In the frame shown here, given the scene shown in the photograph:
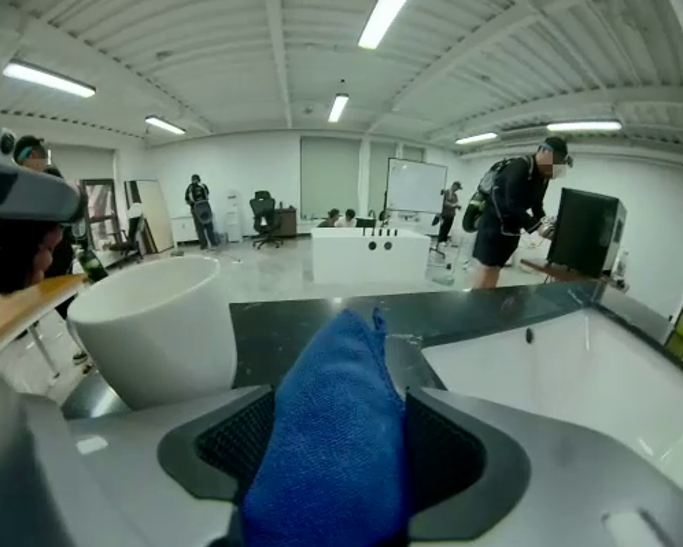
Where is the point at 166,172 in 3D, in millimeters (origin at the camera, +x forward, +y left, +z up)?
(3830, 4147, 2489)

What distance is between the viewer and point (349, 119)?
3.931 meters

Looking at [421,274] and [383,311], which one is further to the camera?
[421,274]

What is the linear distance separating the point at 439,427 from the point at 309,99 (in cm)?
439.4

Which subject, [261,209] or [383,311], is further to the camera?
[261,209]

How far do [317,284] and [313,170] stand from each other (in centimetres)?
326.2

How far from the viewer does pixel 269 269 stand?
2989 millimetres

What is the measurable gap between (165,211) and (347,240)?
184.09 inches

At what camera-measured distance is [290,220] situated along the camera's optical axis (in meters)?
4.426

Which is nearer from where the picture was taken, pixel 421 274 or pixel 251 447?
pixel 251 447

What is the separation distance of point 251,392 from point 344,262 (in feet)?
7.757

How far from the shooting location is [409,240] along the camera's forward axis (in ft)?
8.008

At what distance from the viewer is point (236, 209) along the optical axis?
14.398ft

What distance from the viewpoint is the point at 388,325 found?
0.193 metres

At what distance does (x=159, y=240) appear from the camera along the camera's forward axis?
373.9cm

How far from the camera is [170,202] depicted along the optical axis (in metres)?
4.072

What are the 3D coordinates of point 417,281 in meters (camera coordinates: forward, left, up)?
(2.616, -0.997, -0.102)

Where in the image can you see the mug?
(157, 325)

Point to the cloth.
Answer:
[321,476]
